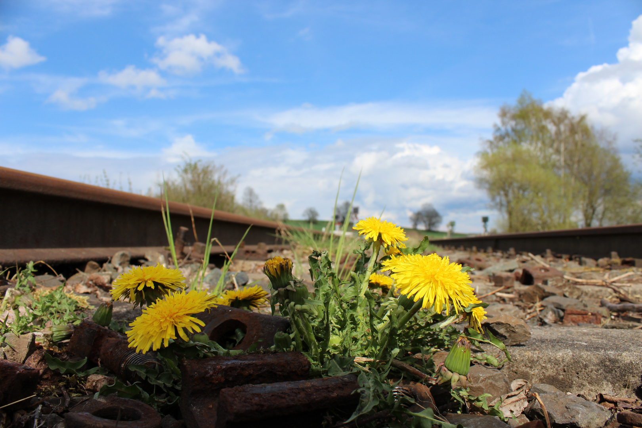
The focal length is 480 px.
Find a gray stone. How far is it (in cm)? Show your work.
Pixel: (508, 329)
Edges: (483, 321), (530, 336)
Apparent span = √((530 − 483)² + (336 − 321)²) = 49 px
True span ≈ 2.9 cm
Distance = focal length × true span / apparent span = 480 × 2.9 / 49 = 28.4 cm
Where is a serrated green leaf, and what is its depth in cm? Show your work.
Pixel: (70, 366)
Edges: (45, 359), (103, 372)
Apparent span = √((103 − 45)² + (372 − 359)²) = 59 px
True span ≈ 2.8 cm
Distance = focal length × true span / apparent span = 480 × 2.8 / 59 = 22.8 cm
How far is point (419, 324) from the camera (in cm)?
24.0
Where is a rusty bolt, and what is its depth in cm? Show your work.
Pixel: (244, 322)
Edges: (194, 316), (285, 330)
Apparent span = √((285 − 194)² + (330 − 316)²) = 92 px
True span ≈ 4.8 cm
Distance = focal length × true span / apparent span = 480 × 4.8 / 92 = 25.0 cm
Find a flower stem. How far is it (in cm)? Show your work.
Pixel: (369, 268)
Edges: (361, 296), (378, 241)
Apparent span = √((378 − 361)² + (296 − 241)²) = 58 px
True span ≈ 3.1 cm
Distance = focal length × true span / apparent span = 480 × 3.1 / 58 = 25.7 cm
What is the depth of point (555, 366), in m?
0.28
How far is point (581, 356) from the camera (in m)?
0.27
